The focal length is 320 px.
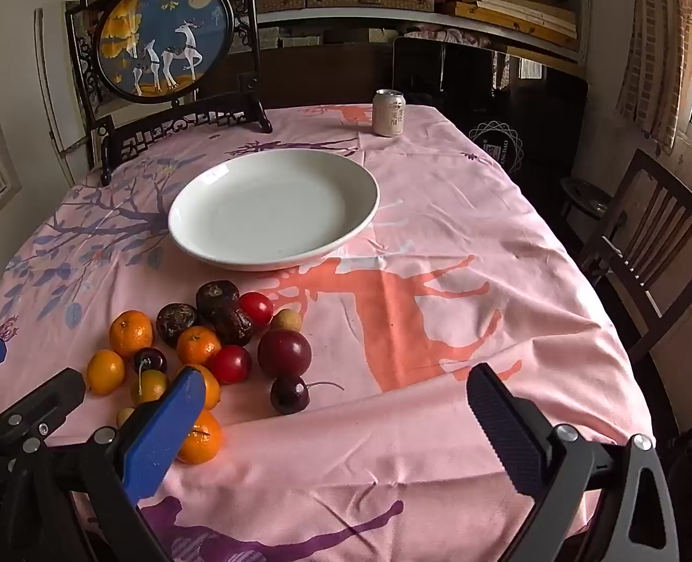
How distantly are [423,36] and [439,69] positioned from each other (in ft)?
0.680

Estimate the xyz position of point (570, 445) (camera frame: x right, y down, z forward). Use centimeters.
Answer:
(5.7, 4.2, 5.7)

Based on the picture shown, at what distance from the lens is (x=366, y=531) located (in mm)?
145

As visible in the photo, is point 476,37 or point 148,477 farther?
point 476,37

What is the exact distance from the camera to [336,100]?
3.829ft

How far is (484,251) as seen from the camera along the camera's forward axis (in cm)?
33.0

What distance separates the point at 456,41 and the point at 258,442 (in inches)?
60.66

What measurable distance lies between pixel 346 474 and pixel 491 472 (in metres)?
0.097

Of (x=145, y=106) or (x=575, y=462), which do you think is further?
(x=145, y=106)

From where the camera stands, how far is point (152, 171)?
0.500 m

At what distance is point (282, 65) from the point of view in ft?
3.510

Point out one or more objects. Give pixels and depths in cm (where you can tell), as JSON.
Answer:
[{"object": "orange", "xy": [201, 438], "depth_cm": 16.8}, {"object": "wooden chair", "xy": [649, 241]}]

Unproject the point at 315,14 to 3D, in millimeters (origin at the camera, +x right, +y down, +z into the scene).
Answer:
(-118, -1113, 963)

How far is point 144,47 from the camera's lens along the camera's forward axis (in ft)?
1.329

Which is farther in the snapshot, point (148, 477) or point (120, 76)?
point (120, 76)

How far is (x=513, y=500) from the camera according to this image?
15.0 cm

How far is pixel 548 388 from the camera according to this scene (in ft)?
0.683

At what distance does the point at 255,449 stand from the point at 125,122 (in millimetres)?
1613
